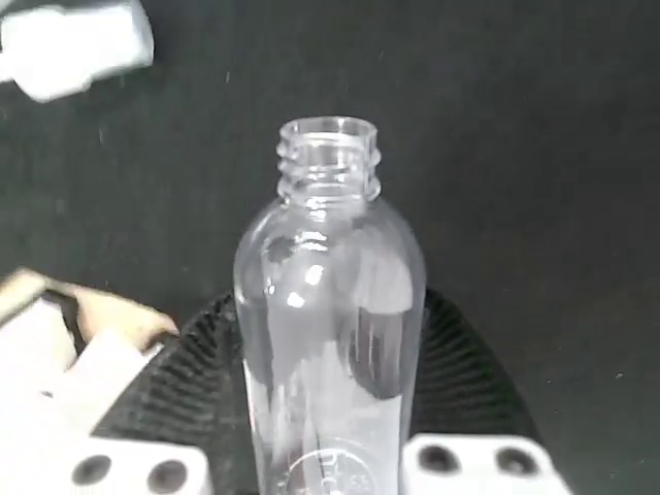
is the camera less than 30cm away from the point at (570,39)
Answer yes or no.
Answer: yes
What's the as-the-crow-flies distance from the point at (487,125) to the point at (570,39)?
Answer: ~3.8cm
please estimate depth for the point at (330,35)
Answer: ~16.0cm
